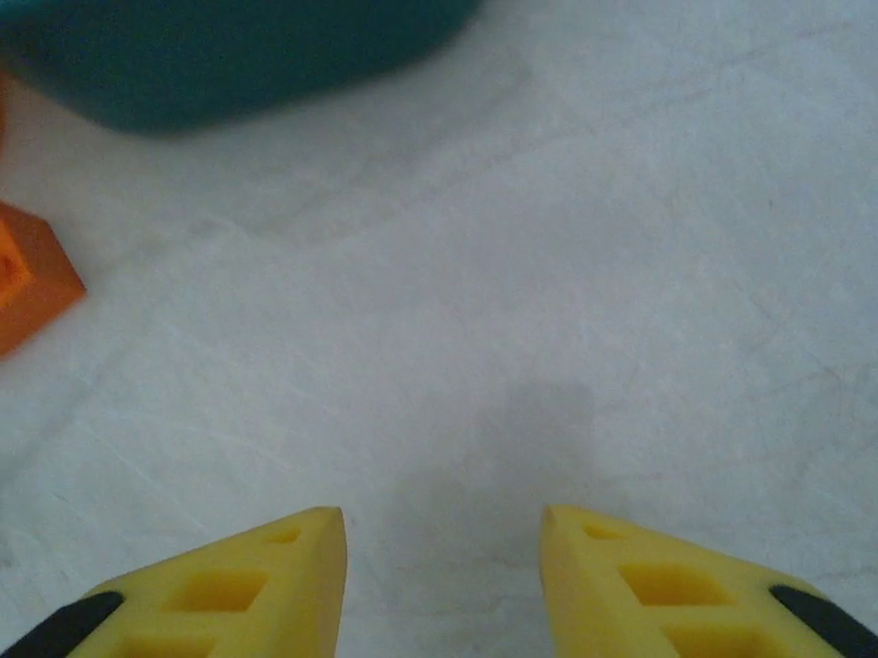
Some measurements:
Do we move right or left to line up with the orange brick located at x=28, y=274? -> Left, judging by the image.
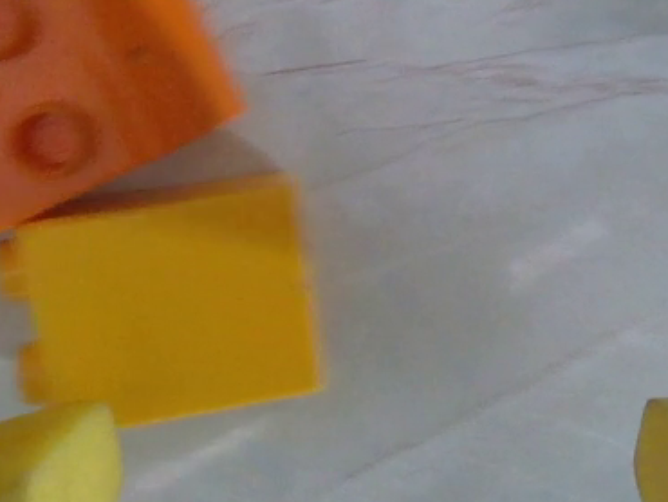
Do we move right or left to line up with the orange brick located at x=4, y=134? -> Left, judging by the image.
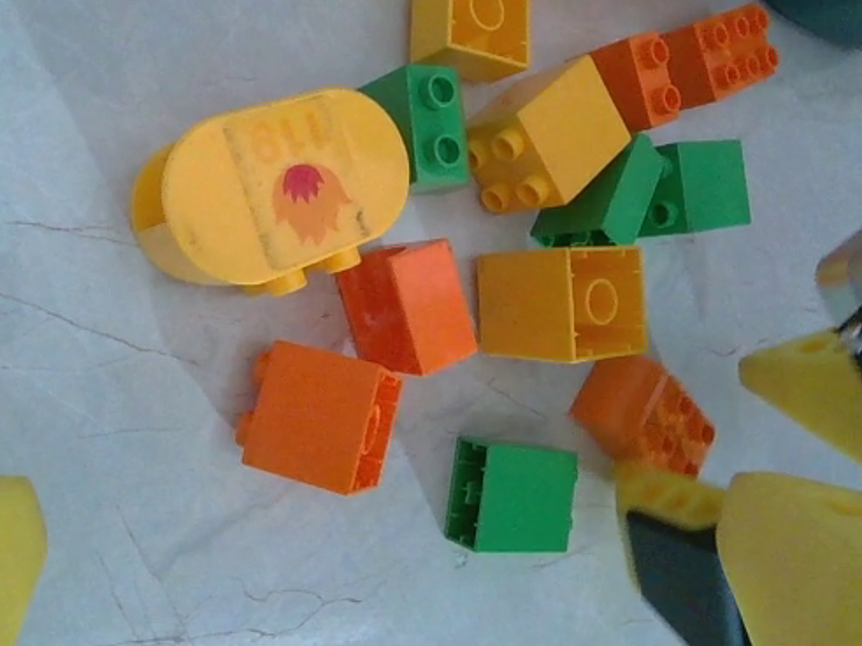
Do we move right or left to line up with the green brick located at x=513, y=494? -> Right, judging by the image.
